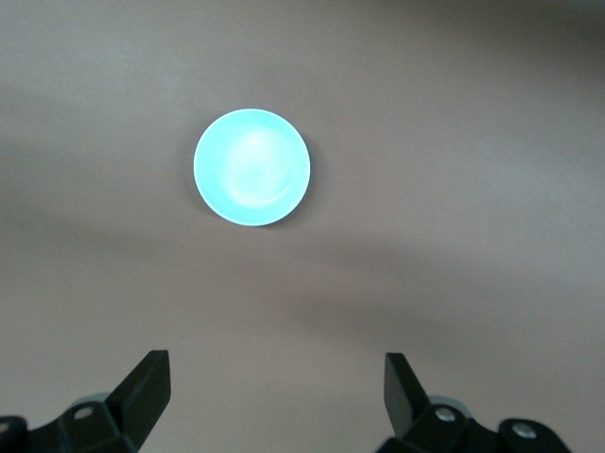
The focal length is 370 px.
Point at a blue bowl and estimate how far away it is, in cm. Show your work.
Position in the image: (252, 167)
Edge pixels: (193, 167), (310, 167)
Span in the image = 310 - 193 = 117 px
Actual span ~ 12.2 cm
Distance = focal length * actual span / span in the image = 370 * 12.2 / 117 = 38.6 cm
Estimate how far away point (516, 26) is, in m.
0.403
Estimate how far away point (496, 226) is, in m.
0.444
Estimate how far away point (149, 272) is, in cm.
43.7
